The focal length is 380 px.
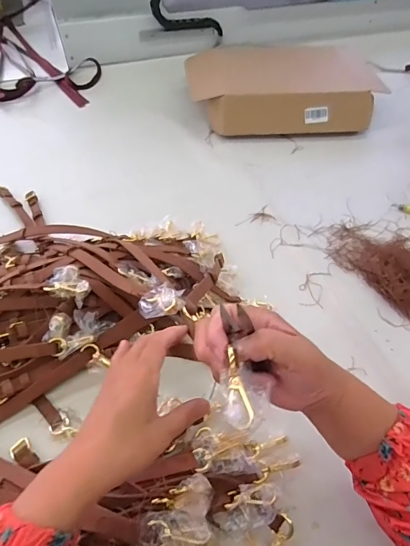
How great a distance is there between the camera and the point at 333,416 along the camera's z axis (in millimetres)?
330

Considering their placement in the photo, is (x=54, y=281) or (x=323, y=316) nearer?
(x=54, y=281)

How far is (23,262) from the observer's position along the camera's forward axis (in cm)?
53.3

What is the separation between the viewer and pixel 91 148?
0.87 metres

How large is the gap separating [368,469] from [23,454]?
0.36 metres

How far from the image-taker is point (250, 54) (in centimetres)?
85.5

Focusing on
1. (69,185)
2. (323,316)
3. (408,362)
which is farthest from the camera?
(69,185)

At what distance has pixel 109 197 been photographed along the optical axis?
71.6 cm

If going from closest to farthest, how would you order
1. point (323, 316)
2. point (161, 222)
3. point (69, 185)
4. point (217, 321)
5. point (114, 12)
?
point (217, 321)
point (323, 316)
point (161, 222)
point (69, 185)
point (114, 12)

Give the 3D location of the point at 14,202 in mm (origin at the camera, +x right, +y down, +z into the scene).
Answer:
(-345, -128, 696)

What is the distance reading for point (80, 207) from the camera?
704 mm

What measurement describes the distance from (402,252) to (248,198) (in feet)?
0.89

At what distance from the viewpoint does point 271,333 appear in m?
0.29

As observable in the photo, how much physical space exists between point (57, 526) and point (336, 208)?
0.62 m

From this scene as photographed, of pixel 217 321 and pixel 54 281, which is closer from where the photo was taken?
pixel 217 321

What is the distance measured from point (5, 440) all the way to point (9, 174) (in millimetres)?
607

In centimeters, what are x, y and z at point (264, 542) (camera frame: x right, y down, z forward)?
(5.6, 25.4, 36.1)

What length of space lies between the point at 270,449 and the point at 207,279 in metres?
0.22

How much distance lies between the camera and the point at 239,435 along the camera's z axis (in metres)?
0.42

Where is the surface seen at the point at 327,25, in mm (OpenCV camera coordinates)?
(382, -772, 1196)

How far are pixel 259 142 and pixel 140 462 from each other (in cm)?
68.0

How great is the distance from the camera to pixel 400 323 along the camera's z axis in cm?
52.6

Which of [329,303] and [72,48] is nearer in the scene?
[329,303]
